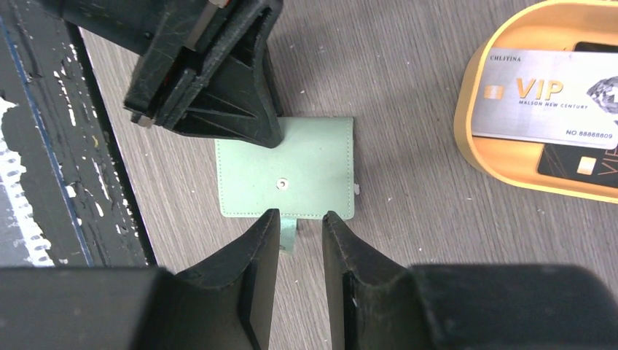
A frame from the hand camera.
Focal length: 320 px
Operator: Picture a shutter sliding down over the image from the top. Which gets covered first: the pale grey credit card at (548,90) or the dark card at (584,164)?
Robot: the pale grey credit card
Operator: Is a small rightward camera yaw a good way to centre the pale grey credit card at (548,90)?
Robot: yes
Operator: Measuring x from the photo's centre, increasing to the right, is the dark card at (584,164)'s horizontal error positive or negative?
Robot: positive
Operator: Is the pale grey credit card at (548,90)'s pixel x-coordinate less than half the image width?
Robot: no
